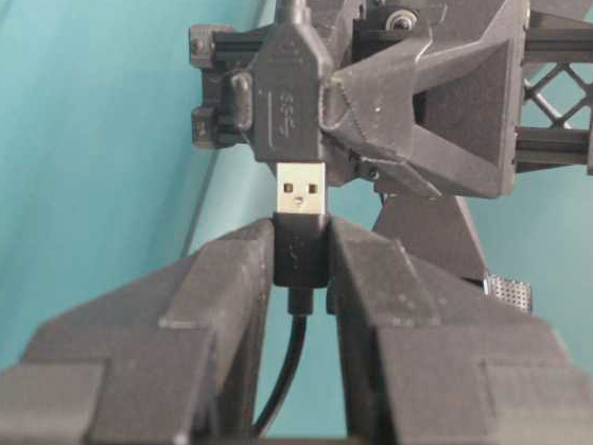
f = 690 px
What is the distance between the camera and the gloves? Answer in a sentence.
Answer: I can't spot any gloves.
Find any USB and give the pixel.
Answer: (298, 192)
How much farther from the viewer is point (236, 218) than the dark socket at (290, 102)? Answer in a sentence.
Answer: It's 36.2 centimeters deeper.
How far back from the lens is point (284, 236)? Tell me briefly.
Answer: 15.4 centimeters, roughly.
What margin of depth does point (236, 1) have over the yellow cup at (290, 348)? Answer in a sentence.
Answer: I can't see the yellow cup here.
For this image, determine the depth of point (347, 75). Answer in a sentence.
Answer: Its depth is about 10.8 centimeters.
